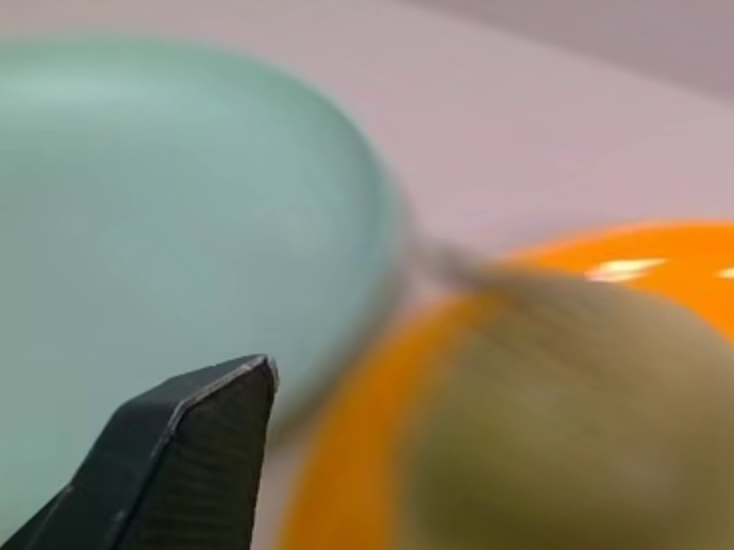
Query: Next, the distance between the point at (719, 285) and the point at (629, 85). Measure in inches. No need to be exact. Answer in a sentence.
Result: A string stretched from the point at (719, 285) to the point at (629, 85) would measure 6 inches.
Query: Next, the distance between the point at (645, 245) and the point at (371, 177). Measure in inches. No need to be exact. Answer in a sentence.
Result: A string stretched from the point at (645, 245) to the point at (371, 177) would measure 3 inches.
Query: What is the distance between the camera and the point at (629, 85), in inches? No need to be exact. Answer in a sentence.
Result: The point at (629, 85) appears at a camera distance of 13 inches.
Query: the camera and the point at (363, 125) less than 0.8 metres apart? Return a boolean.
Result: true
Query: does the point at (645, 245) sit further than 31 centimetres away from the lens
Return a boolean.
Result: false
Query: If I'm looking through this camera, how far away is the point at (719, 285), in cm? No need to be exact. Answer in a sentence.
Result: Relative to the camera, the point at (719, 285) sits at a depth of 21 centimetres.
